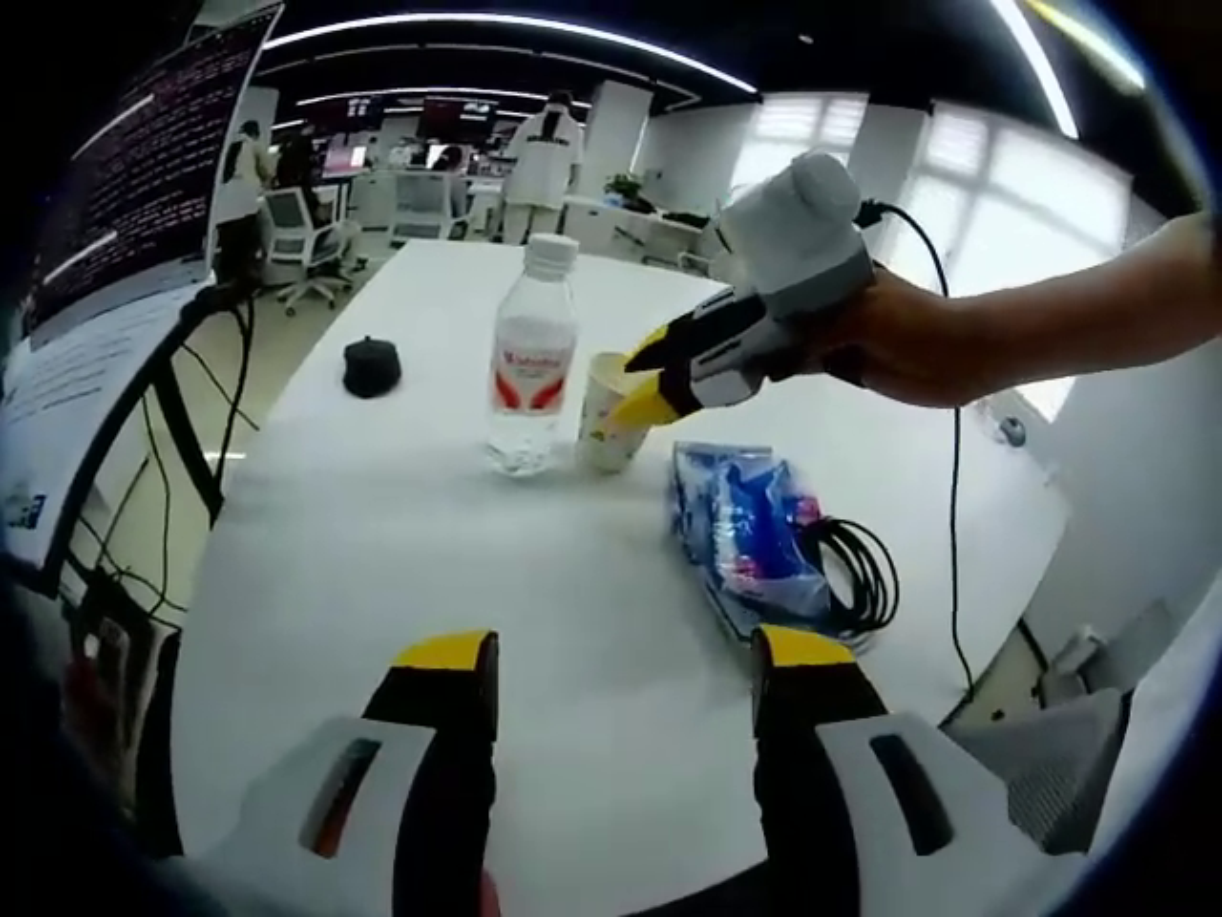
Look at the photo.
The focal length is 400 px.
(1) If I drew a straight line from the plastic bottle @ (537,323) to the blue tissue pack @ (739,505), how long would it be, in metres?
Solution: Roughly 0.205 m
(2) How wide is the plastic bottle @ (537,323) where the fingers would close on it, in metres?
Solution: Roughly 0.053 m
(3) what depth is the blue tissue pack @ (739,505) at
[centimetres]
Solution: Roughly 31.3 cm
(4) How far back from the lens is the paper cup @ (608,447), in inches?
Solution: Roughly 12.7 in
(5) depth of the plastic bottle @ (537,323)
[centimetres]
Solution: Roughly 23.4 cm
